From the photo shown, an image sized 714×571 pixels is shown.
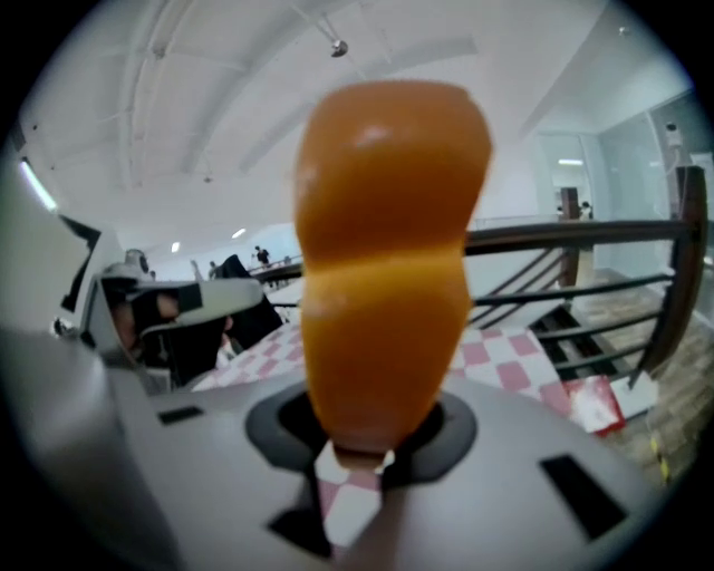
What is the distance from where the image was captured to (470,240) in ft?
1.410

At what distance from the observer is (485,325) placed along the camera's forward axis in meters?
1.708

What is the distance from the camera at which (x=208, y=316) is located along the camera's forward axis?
0.335ft

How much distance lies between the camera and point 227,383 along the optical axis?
16.73 inches

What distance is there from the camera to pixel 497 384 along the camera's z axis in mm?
250

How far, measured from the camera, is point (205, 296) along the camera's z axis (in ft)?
0.334
